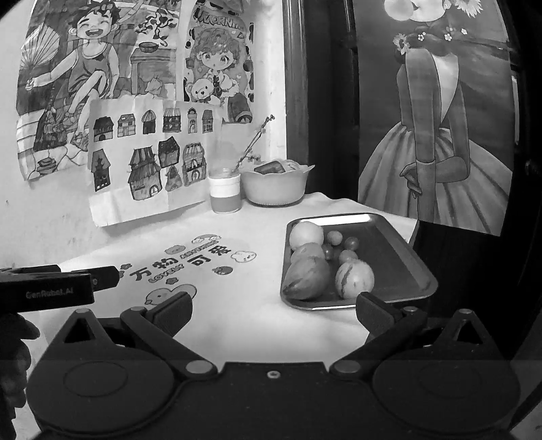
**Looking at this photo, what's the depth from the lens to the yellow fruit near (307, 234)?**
38.2 cm.

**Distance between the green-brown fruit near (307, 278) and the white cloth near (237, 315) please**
8.8 cm.

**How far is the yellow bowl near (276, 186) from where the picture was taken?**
61.3 cm.

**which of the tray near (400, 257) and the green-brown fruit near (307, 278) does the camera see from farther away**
The tray.

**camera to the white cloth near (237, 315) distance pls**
27.3 cm.

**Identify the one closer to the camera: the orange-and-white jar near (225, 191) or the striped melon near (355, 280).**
The striped melon.

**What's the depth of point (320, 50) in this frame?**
68.8 cm.

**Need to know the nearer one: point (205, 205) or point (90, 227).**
Point (90, 227).

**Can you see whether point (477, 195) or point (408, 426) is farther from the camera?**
Point (477, 195).

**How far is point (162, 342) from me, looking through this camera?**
6.4 cm.

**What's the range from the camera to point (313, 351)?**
21.8 cm.

